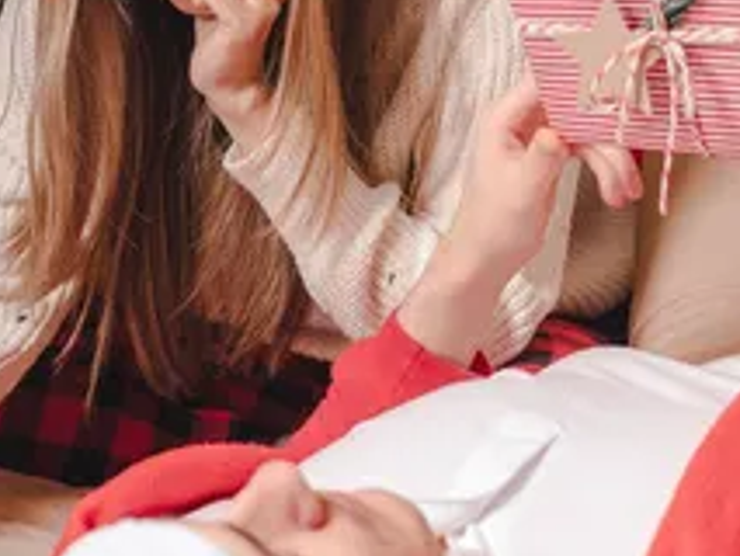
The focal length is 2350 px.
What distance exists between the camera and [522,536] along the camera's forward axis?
1275 millimetres

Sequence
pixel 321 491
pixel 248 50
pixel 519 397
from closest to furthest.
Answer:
pixel 321 491 → pixel 519 397 → pixel 248 50

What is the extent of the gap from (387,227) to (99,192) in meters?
0.25

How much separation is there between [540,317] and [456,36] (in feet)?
0.87

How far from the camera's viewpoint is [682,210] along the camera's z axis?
206cm

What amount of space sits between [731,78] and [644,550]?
0.30 meters

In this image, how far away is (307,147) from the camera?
196cm

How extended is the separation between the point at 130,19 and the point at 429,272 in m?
0.55

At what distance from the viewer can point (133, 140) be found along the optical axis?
2.07 meters

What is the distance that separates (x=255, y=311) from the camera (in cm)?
218

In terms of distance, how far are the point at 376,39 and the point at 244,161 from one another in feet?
0.65

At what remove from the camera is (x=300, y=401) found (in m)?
2.30

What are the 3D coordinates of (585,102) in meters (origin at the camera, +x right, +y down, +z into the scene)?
(0.13, -0.11, 1.44)

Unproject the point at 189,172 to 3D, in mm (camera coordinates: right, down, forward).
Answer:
(-165, -97, 2144)

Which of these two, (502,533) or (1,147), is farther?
(1,147)

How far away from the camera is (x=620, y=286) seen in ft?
7.27

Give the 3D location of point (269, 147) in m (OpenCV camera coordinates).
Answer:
(-0.08, -0.11, 1.96)

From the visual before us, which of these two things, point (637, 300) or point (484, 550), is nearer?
point (484, 550)

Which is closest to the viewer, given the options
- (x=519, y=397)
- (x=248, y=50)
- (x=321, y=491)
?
(x=321, y=491)

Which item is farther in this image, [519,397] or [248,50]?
[248,50]

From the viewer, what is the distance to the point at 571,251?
221 centimetres

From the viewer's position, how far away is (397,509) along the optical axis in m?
1.17

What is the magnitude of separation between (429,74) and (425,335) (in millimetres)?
515
